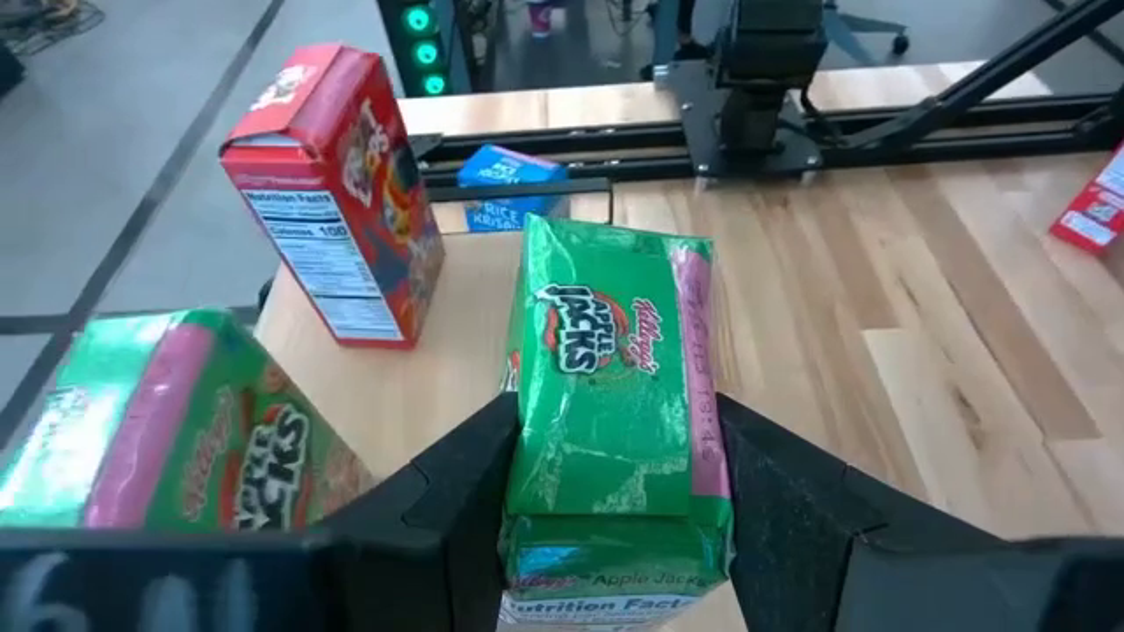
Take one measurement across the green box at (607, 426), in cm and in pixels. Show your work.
Physical span ~ 3.2 cm
Endpoints: (523, 424), (721, 430)
Span in pixels = sqrt((721 - 523)**2 + (430 - 424)**2) = 198 px
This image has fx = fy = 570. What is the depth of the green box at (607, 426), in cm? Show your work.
Distance = focal length * physical span / span in pixels = 570 * 3.2 / 198 = 9.2 cm
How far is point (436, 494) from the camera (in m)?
0.066
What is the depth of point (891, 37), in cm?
229.3
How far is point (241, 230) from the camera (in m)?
1.893
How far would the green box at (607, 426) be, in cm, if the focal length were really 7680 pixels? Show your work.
Distance = focal length * physical span / span in pixels = 7680 * 3.2 / 198 = 124.1 cm
